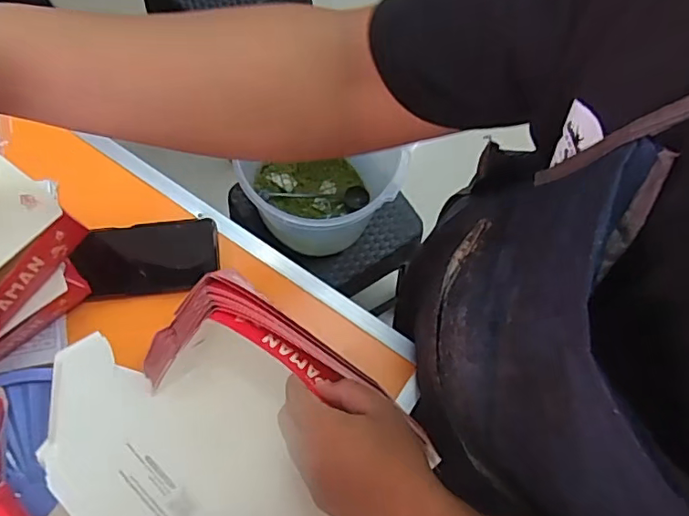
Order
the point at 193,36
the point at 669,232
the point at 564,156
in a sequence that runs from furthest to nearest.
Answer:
the point at 193,36
the point at 564,156
the point at 669,232

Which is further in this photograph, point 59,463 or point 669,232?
point 59,463

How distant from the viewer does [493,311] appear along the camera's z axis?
376mm

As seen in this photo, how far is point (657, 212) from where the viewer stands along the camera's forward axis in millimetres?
233

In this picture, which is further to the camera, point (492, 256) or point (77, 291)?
point (77, 291)

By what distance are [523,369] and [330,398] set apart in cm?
15.0

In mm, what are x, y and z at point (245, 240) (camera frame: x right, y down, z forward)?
(-110, -19, 592)

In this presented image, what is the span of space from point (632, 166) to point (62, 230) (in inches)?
16.91

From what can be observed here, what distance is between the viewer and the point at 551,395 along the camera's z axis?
0.968ft

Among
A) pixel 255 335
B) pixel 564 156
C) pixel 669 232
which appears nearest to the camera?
pixel 669 232

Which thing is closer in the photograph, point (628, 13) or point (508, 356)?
point (628, 13)

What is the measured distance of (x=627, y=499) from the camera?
24.1 cm

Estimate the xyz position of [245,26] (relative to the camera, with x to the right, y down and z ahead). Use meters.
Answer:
(-0.063, -0.144, 0.347)

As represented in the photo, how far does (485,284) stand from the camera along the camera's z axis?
396 mm

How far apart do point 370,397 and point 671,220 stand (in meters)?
0.24

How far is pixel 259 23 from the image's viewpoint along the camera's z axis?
1.156ft

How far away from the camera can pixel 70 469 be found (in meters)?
0.39

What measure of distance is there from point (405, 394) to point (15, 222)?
1.324ft

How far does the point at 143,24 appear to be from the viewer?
1.081 feet

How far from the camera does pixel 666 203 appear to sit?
229mm

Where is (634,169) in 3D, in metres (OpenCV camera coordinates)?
(0.121, -0.036, 0.239)

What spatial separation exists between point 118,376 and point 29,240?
0.465 ft

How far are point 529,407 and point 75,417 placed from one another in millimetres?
350
